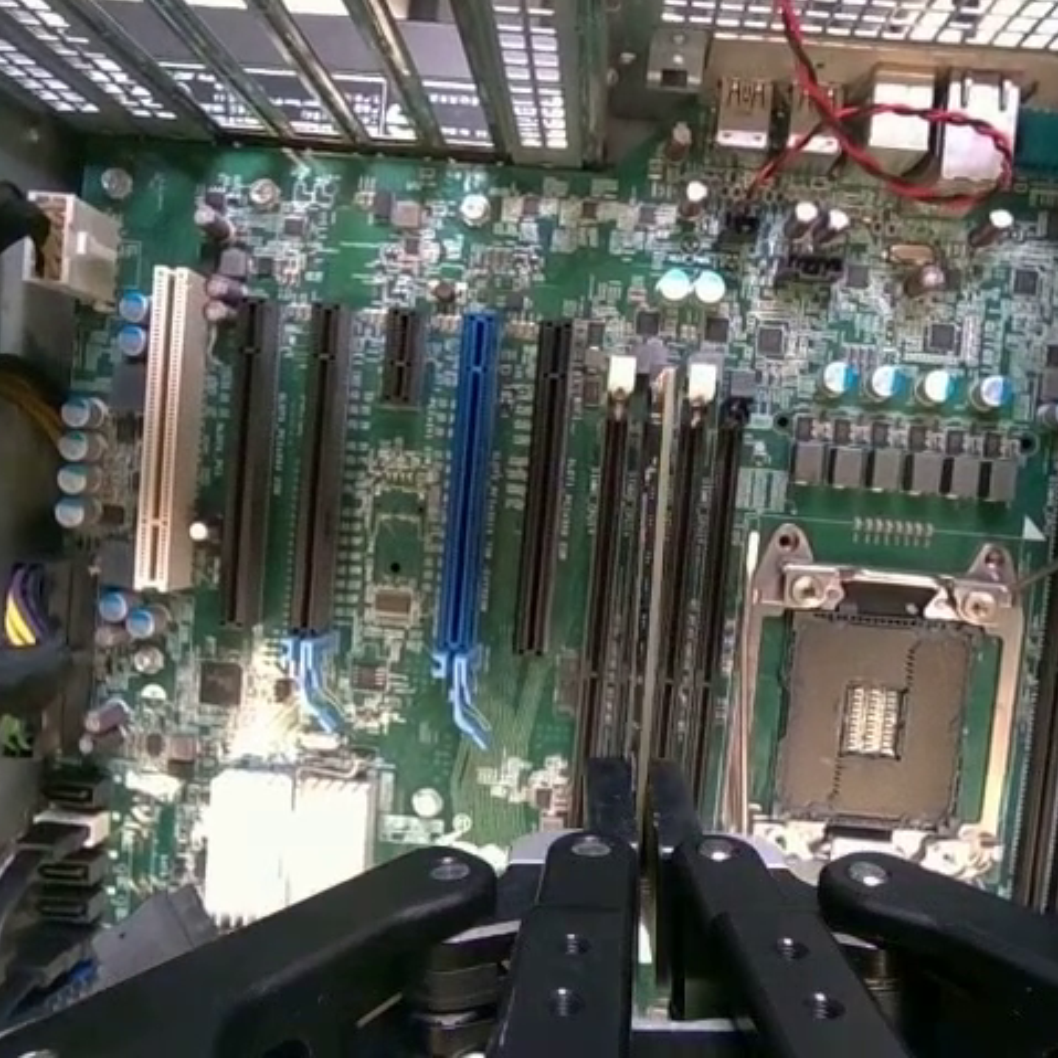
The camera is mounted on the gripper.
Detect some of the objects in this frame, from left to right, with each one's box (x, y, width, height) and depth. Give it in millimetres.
white expansion slot: [133, 267, 75, 325], 223 mm
black memory slot: [221, 298, 60, 329], 229 mm
black memory slot: [289, 305, 62, 329], 232 mm
black memory slot: [380, 307, 44, 99], 228 mm
blue expansion slot: [433, 314, 66, 435], 229 mm
black memory slot: [515, 320, 57, 336], 233 mm
black memory slot: [572, 402, 57, 417], 237 mm
black memory slot: [654, 406, 53, 354], 236 mm
black memory slot: [683, 395, 68, 405], 222 mm

